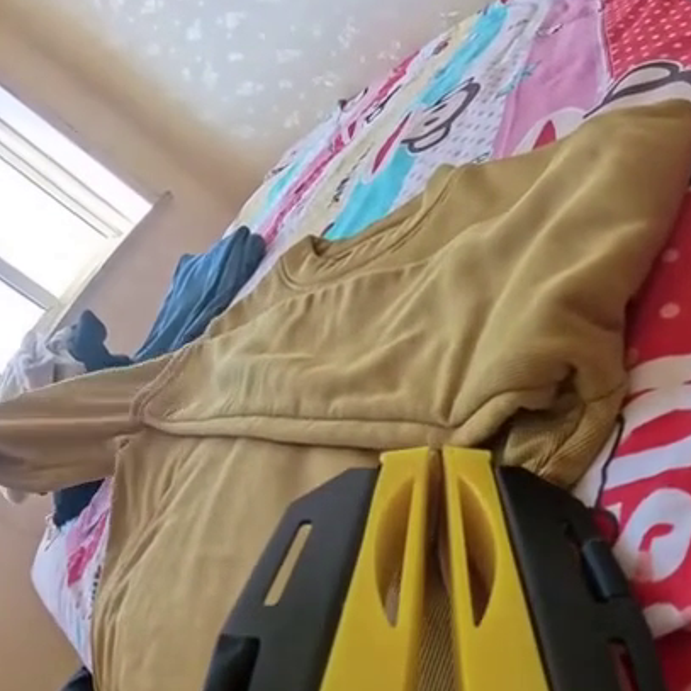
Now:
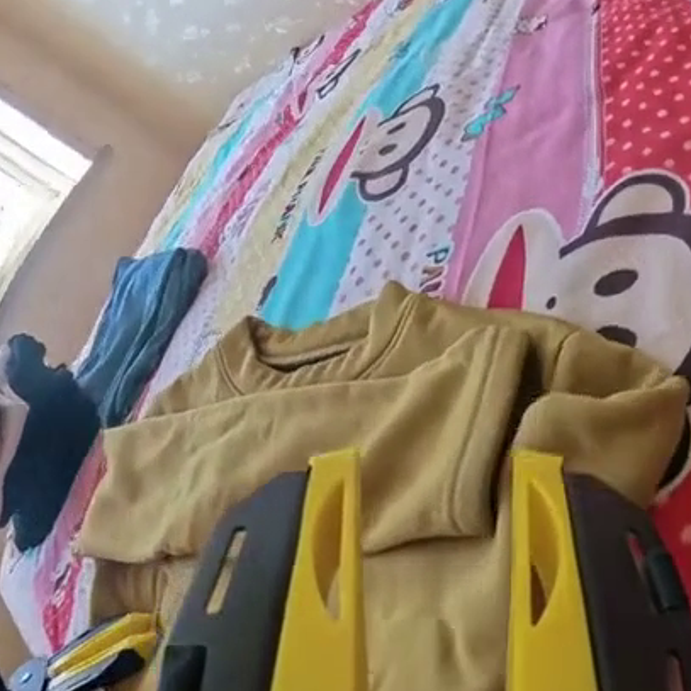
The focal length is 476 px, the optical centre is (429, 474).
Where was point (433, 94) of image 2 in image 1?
[469, 83]
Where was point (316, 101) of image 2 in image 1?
[364, 124]
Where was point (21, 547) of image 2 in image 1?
[59, 523]
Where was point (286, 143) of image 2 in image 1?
[338, 155]
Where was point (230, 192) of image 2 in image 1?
[286, 202]
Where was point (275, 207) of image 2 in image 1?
[331, 187]
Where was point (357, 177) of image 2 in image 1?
[406, 142]
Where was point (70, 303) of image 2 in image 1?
[127, 323]
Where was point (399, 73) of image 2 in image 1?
[438, 83]
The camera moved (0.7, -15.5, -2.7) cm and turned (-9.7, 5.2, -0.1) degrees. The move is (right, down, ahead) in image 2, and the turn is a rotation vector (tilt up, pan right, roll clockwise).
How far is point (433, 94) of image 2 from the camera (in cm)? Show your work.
Match in image 1: (469, 83)
Lens distortion: too large to triangulate
Depth ≈ 42.2 cm
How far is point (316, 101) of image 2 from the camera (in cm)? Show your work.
Match in image 1: (364, 124)
Lens distortion: too large to triangulate
Depth ≈ 64.9 cm
